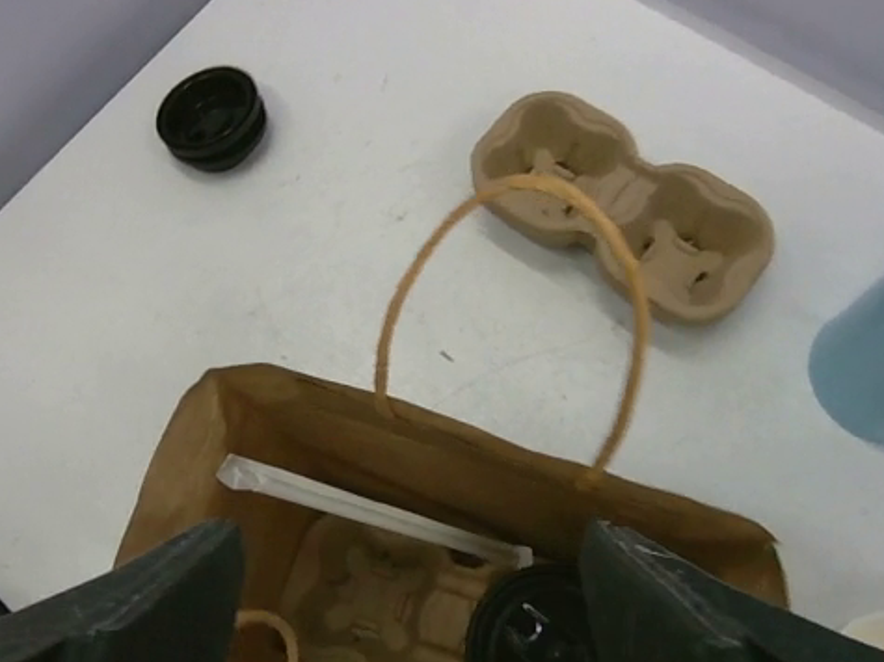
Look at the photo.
Query: Toward the black lid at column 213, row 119: must the bag at column 373, row 445 shift left or right in the frame?
Result: left
Query: Tell me if the bag at column 373, row 445 is up or down from the black lid in this photo.
Result: down
Query: Is the black lid narrow enough relative to a 5 cm gripper opening? Answer yes or no.
Result: no
Query: Using the bag at column 373, row 445 as the baseline, is the black lid closer to the camera or farther from it?
Result: farther
